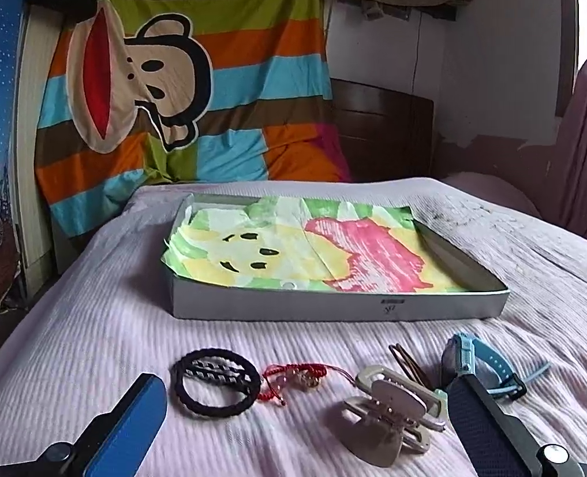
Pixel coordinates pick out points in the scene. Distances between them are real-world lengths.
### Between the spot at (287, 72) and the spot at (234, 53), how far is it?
26.2 cm

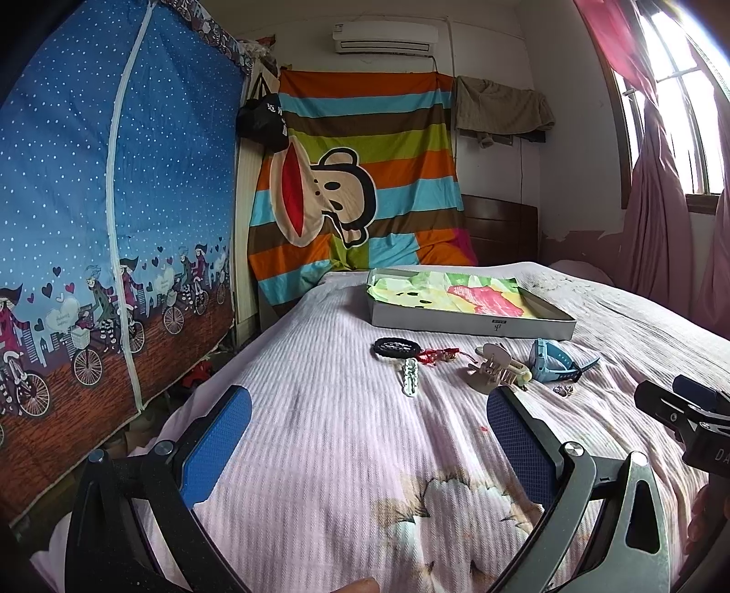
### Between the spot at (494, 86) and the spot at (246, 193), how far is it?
190.1 cm

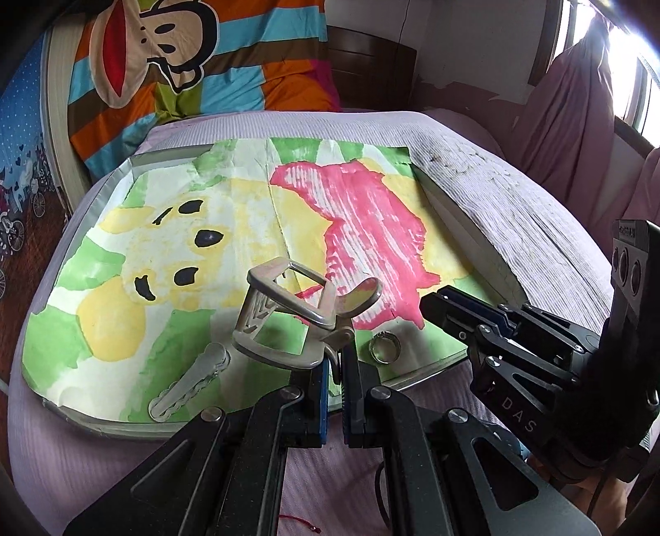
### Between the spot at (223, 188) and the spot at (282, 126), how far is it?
17.1 cm

